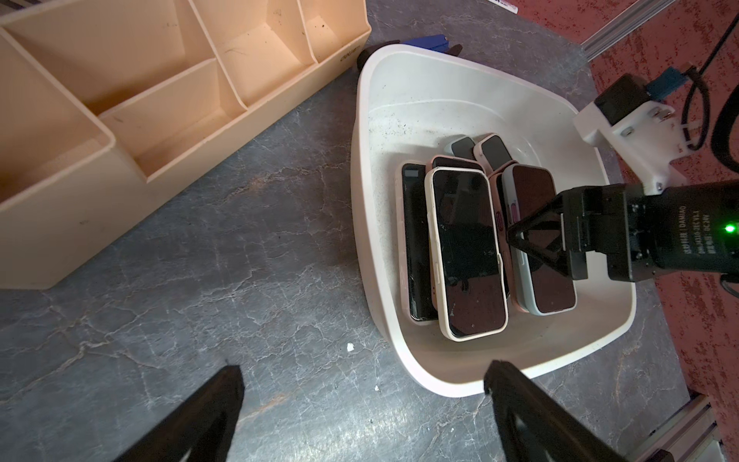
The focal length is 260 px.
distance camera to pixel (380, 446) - 22.7 cm
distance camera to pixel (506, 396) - 8.6 cm
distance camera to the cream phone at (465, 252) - 24.6 cm
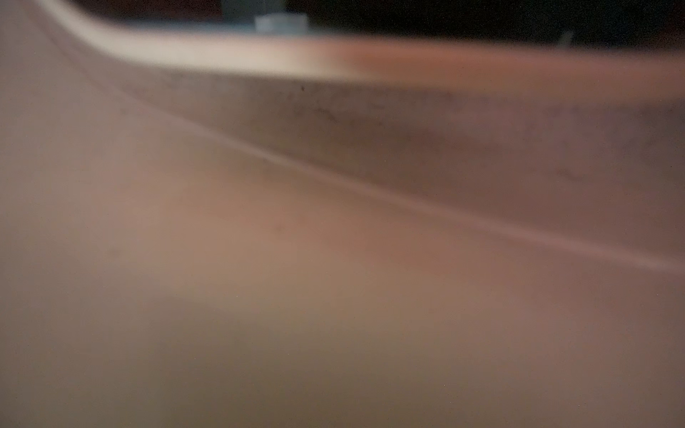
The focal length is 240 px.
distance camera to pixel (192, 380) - 6.9 cm
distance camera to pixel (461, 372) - 6.7 cm
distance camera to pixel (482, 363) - 6.6 cm
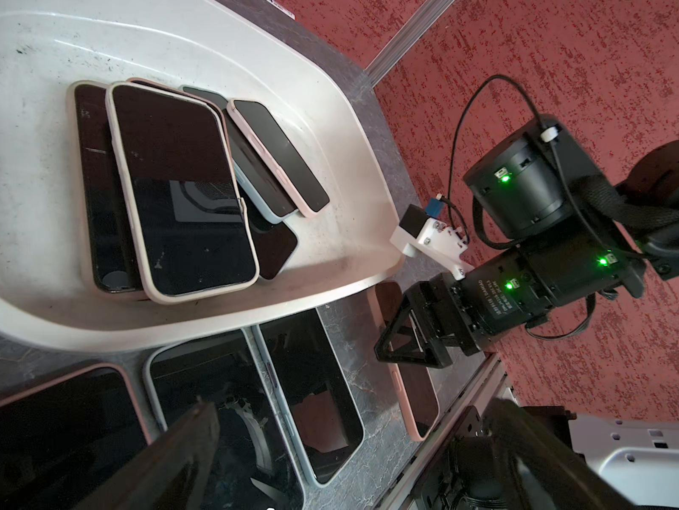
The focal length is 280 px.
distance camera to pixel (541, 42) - 53.2 cm
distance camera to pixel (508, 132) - 57.9 cm
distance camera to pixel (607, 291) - 19.0 cm
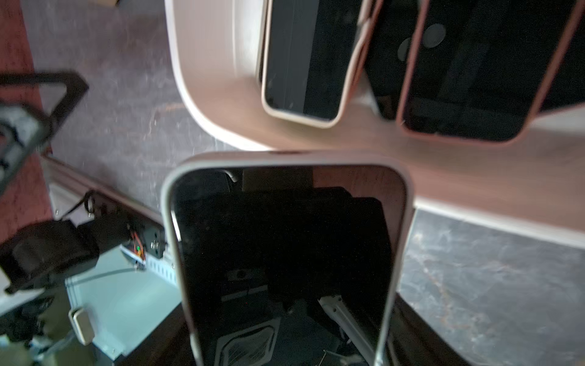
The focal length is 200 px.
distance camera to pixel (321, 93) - 16.4 cm
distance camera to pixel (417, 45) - 14.2 cm
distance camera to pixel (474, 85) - 13.6 cm
